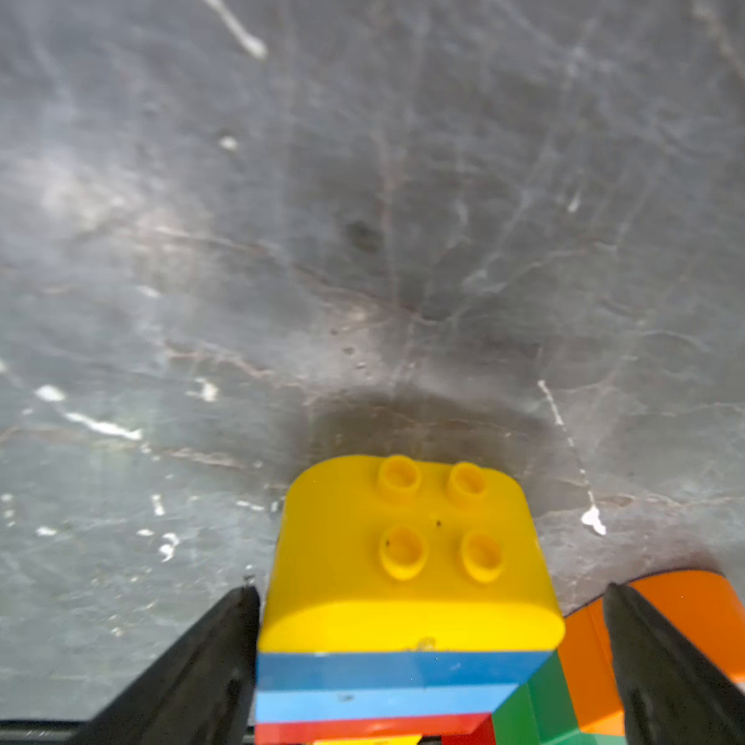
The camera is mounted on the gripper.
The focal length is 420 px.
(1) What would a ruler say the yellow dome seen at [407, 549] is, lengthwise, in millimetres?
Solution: I'd say 55mm.
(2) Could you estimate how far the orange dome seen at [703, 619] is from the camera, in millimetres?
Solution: 139mm.
